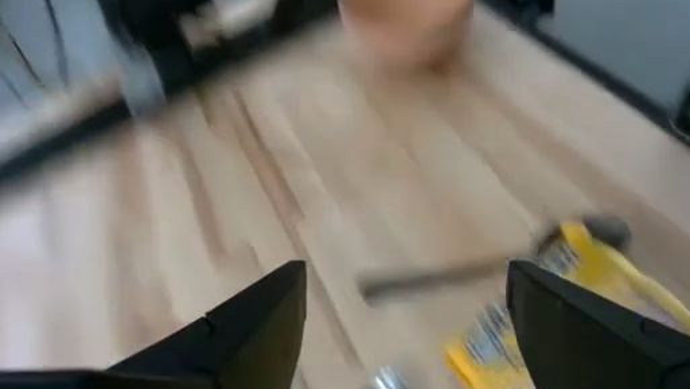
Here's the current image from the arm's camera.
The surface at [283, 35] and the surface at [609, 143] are 423 millimetres apart.
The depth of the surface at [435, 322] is 323 millimetres.
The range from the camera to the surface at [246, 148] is 500 millimetres.
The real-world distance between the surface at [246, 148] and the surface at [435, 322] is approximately 291 millimetres.
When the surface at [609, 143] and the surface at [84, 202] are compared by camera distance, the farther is the surface at [84, 202].
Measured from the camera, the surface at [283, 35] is 594 millimetres away.
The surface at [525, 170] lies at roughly 375 millimetres from the camera.
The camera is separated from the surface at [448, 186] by 389 millimetres.
